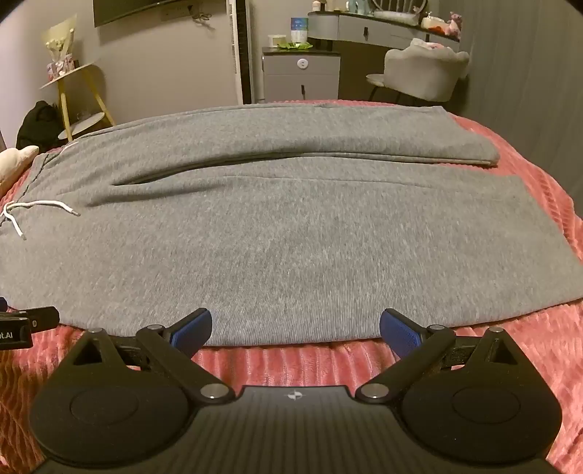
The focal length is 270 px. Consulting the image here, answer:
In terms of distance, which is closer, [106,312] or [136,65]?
[106,312]

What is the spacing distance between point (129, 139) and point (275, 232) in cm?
38.1

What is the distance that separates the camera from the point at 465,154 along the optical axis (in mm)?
385

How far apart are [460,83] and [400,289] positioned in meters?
1.841

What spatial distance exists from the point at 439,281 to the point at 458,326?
4.4 cm

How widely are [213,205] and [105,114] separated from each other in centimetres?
211.0

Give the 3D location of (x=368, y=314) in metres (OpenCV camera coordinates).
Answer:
(0.055, 0.049, 0.196)

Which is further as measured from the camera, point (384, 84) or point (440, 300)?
point (384, 84)

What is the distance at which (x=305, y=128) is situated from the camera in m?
0.400

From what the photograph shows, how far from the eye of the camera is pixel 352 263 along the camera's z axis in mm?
232

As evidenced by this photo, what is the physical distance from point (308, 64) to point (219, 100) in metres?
0.803

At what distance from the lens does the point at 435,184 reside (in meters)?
0.319

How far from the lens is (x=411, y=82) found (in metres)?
1.212

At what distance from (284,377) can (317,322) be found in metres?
0.047

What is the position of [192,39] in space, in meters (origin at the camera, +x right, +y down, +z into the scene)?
(-0.743, -1.502, 1.404)

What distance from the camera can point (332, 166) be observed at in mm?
339

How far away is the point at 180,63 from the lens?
1.512m

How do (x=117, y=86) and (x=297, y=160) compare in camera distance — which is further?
(x=117, y=86)

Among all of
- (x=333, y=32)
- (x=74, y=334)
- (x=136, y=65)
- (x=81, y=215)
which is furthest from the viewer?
(x=136, y=65)

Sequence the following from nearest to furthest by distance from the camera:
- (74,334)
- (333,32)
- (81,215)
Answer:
(74,334)
(81,215)
(333,32)

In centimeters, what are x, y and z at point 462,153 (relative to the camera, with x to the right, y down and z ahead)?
(28.7, -16.5, 38.4)

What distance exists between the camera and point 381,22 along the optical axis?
1.114 m

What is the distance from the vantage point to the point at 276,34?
1.406 meters
